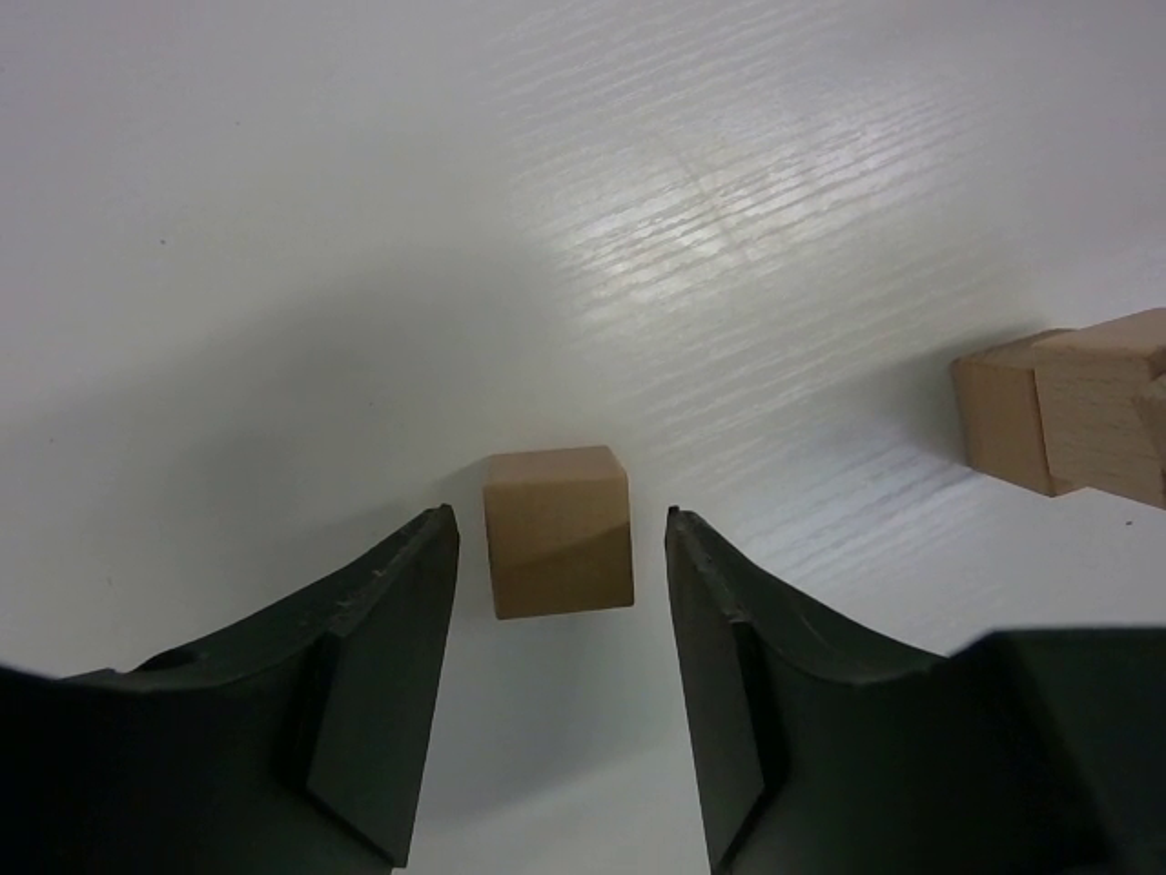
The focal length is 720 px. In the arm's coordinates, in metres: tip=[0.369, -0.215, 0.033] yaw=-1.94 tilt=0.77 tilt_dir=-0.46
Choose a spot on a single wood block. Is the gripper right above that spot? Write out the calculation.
Single wood block: pixel (560, 533)
Where the gripper would land: (557, 527)
Gap right in the image: about 0.000 m
Gap up in the image: about 0.000 m
Image right, in the arm's axes = (cos(yaw), sin(yaw)) = (cos(-1.94), sin(-1.94)) = (-0.361, -0.933)
Image up, in the arm's axes = (-sin(yaw), cos(yaw)) = (0.933, -0.361)
Move = gap right * image right + gap up * image up = 0.000 * (-0.361, -0.933) + 0.000 * (0.933, -0.361) = (0.000, 0.000) m
Goal = tip + move = (0.369, -0.215) + (0.000, 0.000) = (0.369, -0.215) m
Length of the move = sqrt(0.000^2 + 0.000^2) = 0.000 m
Lined up (within 0.02 m)? 0.000 < 0.02, so yes
